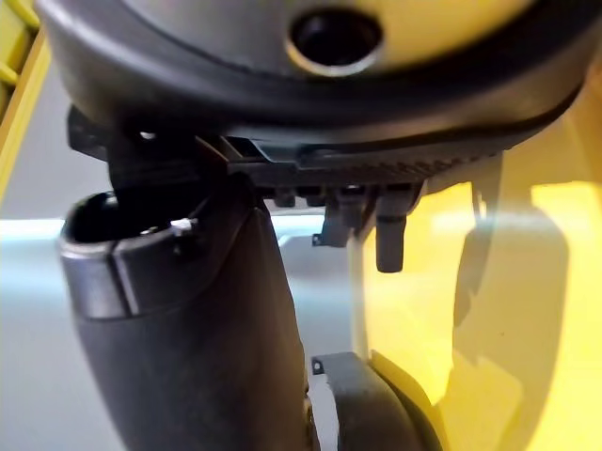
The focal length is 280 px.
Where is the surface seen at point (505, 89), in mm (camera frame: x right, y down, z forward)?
(33, -24, 47)

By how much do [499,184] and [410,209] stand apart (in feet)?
0.095

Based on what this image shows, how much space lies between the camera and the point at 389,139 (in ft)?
0.201

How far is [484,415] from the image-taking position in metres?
0.097

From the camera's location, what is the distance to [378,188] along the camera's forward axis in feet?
0.330

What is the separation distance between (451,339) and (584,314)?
0.166ft

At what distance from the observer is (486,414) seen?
9.7cm

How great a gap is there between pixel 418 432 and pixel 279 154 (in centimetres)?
11.1

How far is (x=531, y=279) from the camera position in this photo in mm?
85

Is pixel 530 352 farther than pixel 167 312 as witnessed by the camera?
Yes

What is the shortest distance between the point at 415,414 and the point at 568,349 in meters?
0.070

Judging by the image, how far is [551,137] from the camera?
65 mm

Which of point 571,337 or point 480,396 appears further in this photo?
point 480,396

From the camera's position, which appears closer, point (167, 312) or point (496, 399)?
point (167, 312)

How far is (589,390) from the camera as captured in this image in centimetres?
6.6

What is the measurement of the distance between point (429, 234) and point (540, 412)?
6.0 centimetres

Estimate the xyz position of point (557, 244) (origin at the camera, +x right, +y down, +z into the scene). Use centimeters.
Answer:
(6.1, 0.3, 6.9)

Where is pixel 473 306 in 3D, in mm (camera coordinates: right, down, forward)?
(61, 28, 105)

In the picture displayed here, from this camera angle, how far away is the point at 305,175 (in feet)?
0.247

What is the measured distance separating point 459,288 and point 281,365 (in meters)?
0.078

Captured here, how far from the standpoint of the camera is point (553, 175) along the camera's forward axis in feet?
0.213
